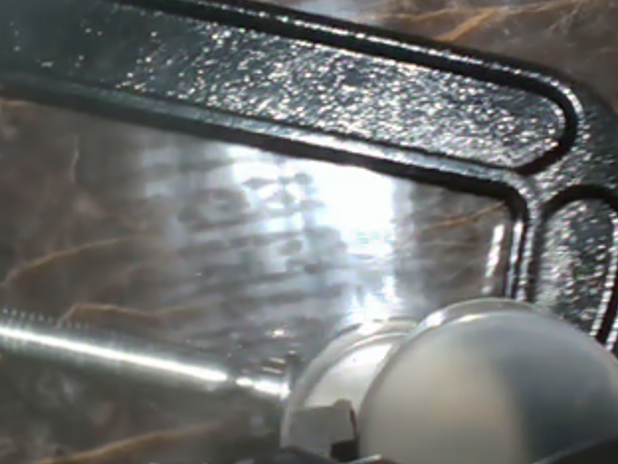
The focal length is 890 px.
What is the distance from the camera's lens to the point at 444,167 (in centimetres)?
29.2

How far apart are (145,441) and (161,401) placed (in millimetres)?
14

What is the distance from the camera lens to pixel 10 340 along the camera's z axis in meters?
0.289

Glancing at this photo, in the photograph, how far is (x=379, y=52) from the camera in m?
0.295

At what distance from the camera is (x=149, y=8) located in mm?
299

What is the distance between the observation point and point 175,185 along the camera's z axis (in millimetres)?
306

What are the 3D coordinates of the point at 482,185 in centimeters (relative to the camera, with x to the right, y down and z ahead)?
(5.8, -1.5, 29.6)

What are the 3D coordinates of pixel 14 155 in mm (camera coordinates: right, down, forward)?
(-100, -26, 308)

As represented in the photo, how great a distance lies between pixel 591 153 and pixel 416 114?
2.28 inches

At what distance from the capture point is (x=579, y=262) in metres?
0.287

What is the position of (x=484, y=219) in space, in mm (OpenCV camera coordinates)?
(60, -4, 304)

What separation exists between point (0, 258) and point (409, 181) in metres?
0.140

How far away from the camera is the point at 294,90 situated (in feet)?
0.971

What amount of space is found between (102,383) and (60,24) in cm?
12.0

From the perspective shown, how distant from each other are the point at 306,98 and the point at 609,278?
11.4cm

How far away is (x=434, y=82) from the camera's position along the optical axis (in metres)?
0.294

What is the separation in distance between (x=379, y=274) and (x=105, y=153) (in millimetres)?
102

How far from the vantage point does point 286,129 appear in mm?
295
